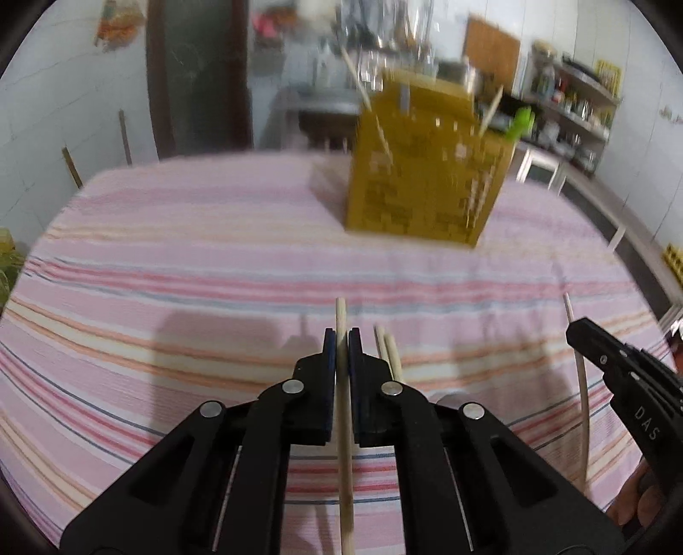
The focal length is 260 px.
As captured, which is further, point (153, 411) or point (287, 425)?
point (153, 411)

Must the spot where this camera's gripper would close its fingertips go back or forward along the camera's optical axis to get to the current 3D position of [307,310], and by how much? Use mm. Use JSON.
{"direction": "forward", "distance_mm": 64}

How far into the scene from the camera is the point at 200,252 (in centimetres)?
22.2

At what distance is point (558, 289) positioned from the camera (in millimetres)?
233

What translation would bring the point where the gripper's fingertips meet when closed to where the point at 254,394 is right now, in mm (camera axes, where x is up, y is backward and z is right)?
(-41, -14, -54)

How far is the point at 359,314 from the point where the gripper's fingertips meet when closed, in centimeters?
6.7

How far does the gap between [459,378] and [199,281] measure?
0.217 meters

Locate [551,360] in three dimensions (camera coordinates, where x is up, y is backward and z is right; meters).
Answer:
(-0.080, -0.171, 0.189)

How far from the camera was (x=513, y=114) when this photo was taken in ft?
3.309

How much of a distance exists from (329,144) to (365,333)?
108.3cm

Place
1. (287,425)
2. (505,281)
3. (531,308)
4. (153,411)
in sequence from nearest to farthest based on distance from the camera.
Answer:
(287,425)
(153,411)
(531,308)
(505,281)

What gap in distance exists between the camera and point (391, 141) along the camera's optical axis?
198 mm

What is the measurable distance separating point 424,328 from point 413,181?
0.130m

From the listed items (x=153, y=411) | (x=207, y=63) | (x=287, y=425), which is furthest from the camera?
(x=207, y=63)

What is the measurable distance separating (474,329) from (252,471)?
0.195 meters

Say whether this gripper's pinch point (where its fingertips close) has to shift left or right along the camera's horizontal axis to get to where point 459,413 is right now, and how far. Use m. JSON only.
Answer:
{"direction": "right", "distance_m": 0.036}

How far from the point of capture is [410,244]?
0.261m

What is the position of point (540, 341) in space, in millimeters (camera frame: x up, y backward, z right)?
(-64, -185, 183)

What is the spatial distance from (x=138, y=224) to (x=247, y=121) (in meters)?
1.330

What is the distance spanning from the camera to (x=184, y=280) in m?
0.197

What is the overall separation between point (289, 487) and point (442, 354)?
13.6cm

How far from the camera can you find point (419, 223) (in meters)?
0.256

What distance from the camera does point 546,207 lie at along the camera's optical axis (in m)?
0.379

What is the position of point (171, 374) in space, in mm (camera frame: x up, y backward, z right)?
(-69, -142, -114)

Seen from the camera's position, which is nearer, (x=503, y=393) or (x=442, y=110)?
(x=503, y=393)

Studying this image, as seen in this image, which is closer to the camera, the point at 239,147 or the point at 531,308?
the point at 531,308

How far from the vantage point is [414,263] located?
239 millimetres
